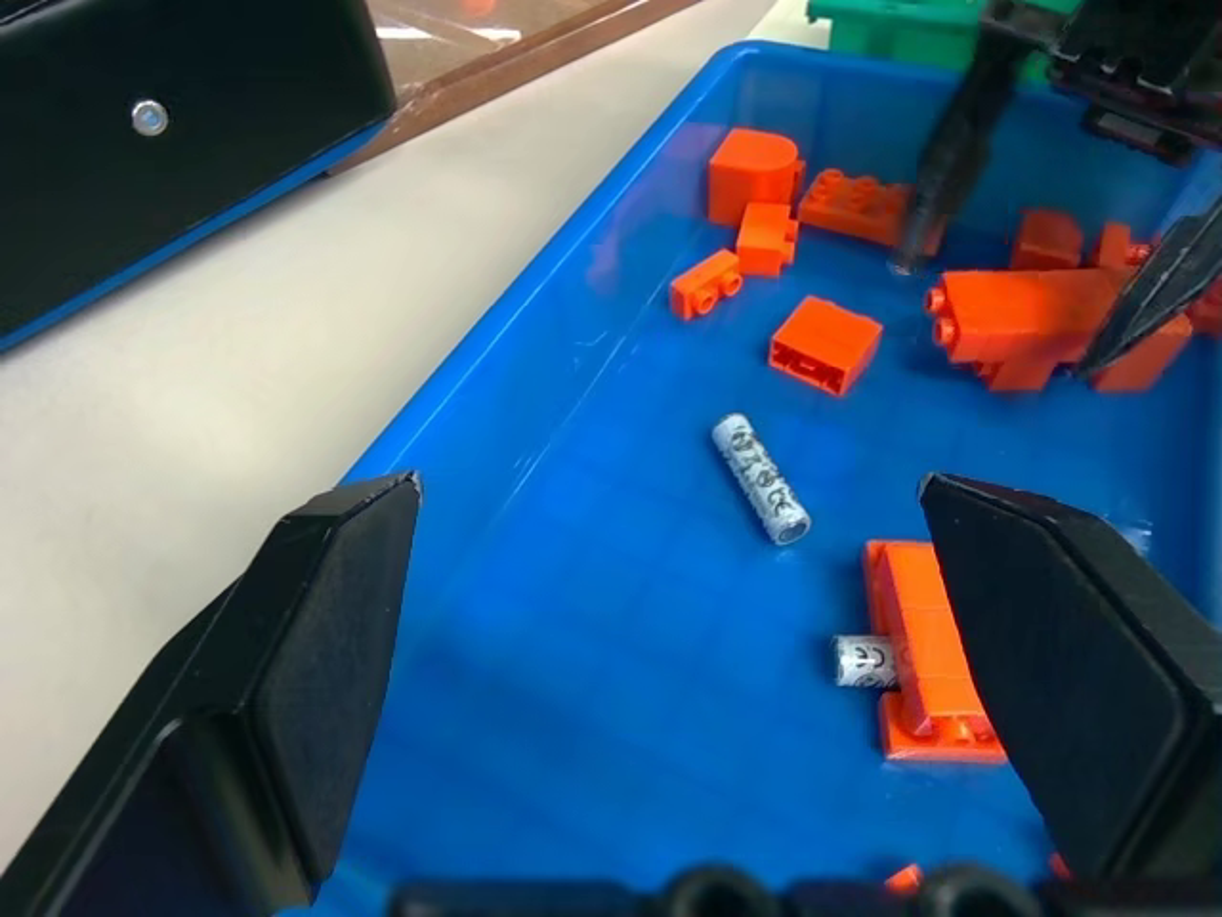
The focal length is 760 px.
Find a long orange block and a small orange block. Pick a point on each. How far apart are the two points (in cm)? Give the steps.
Long orange block: at (863, 209), depth ≈ 30.6 cm
Small orange block: at (825, 344), depth ≈ 25.7 cm
Offset in the image plane ≈ 7.0 cm
Depth offset = 30.6 - 25.7 = 4.9 cm
Distance = √(offset in the image plane² + depth offset²) = √(7.0² + 4.9²) = 8.5 cm
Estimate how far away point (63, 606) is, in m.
0.23
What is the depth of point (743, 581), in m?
0.22
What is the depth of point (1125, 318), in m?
0.20
